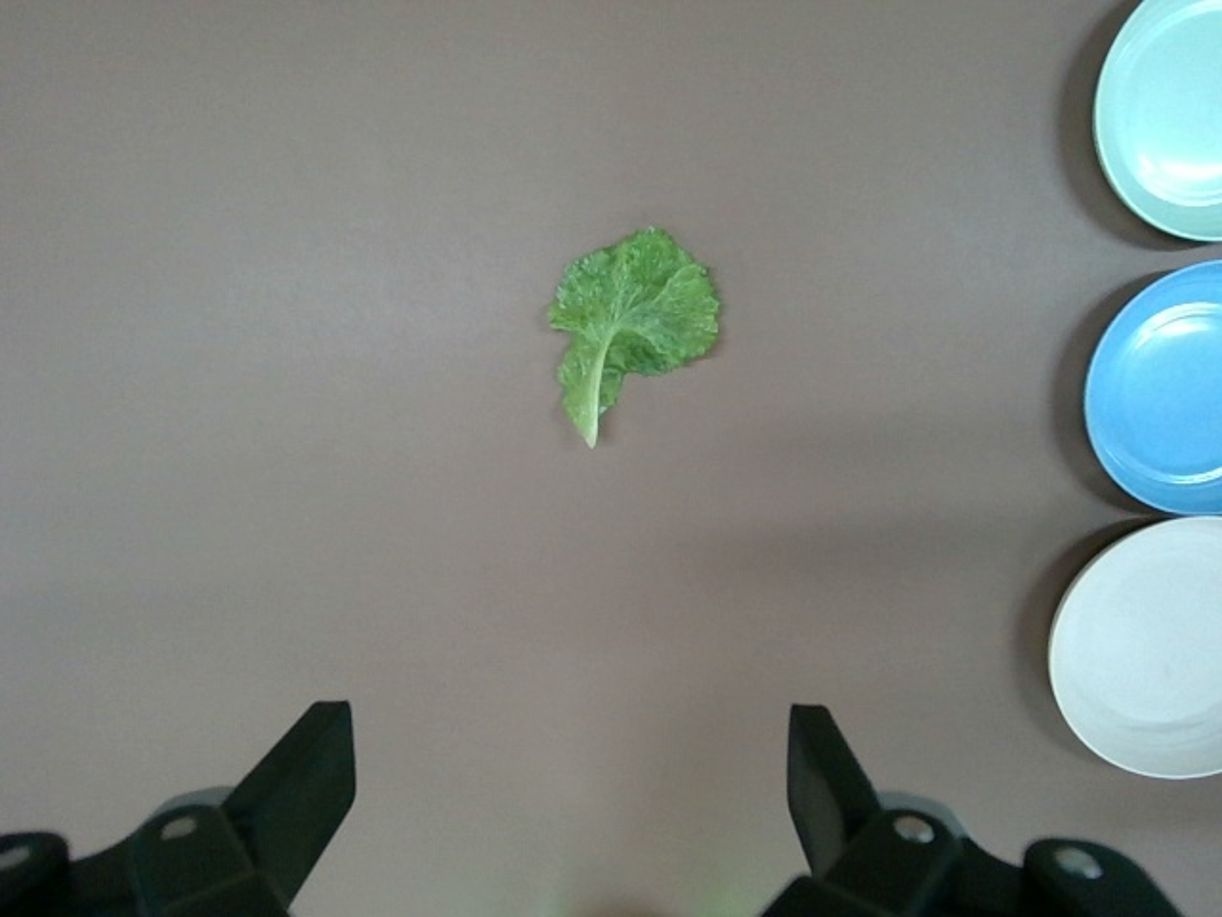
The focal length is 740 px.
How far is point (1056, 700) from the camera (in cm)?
63.7
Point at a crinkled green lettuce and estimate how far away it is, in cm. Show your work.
Position in the image: (634, 304)
Opposite edges: (558, 374), (693, 262)
Size in pixels = sqrt((693 - 558)^2 + (374 - 262)^2) = 175 px
Actual size ≈ 13.8 cm
Depth = focal length * actual size / size in pixels = 740 * 13.8 / 175 = 58.4 cm
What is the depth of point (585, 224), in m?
0.58
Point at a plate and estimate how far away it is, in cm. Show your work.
Position in the image: (1135, 648)
Opposite edges: (1135, 533), (1135, 770)
Size in pixels = 770 - 533 = 237 px
Actual size ≈ 20.4 cm
Depth = focal length * actual size / size in pixels = 740 * 20.4 / 237 = 63.7 cm
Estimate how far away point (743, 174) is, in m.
0.58
